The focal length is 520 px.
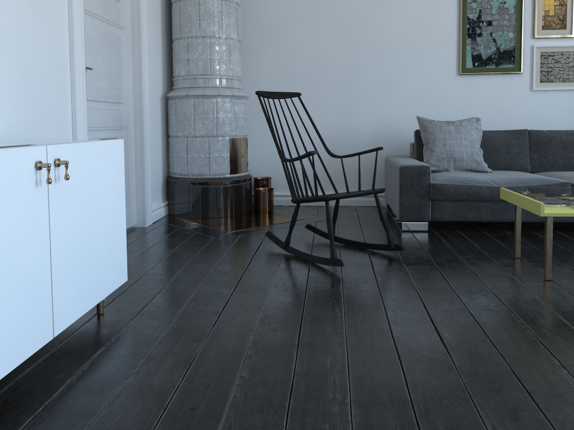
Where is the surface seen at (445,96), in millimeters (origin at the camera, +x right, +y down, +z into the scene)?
(1462, -1089, 4681)

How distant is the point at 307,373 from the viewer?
1.72 metres

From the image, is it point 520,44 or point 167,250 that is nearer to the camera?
point 167,250

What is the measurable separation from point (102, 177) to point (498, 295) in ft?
5.90

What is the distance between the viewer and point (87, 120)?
124 inches

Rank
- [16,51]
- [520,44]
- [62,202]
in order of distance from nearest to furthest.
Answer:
[62,202] → [16,51] → [520,44]

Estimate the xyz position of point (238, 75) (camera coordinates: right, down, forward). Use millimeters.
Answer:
(-419, -1215, 4415)

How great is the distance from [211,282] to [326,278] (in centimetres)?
58

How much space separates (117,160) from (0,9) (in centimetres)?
87

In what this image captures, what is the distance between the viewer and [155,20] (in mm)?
4110

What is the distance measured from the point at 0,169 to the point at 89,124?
1899 mm

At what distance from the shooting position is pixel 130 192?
388cm

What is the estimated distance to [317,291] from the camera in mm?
2494

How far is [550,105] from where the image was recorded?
4.62 m

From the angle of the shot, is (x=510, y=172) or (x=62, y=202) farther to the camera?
(x=510, y=172)

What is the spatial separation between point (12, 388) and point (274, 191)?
349 centimetres

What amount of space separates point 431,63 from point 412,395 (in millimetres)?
3733

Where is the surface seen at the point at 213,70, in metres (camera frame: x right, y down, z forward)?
(-0.61, -1.20, 4.22)

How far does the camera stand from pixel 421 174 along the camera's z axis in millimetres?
3687

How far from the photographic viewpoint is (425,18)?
15.0ft

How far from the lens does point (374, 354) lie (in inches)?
72.7

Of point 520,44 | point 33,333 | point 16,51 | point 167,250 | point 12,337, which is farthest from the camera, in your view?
point 520,44

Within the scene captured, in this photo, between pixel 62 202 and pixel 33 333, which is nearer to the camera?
pixel 33 333
